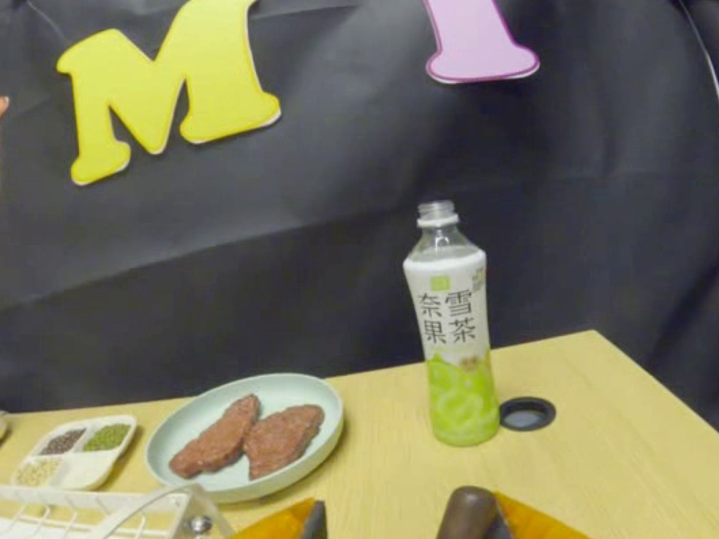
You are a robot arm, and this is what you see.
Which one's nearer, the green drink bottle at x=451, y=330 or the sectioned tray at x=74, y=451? the green drink bottle
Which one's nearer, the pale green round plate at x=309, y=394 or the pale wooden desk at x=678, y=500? the pale wooden desk
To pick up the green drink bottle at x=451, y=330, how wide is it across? roughly 0.049 m
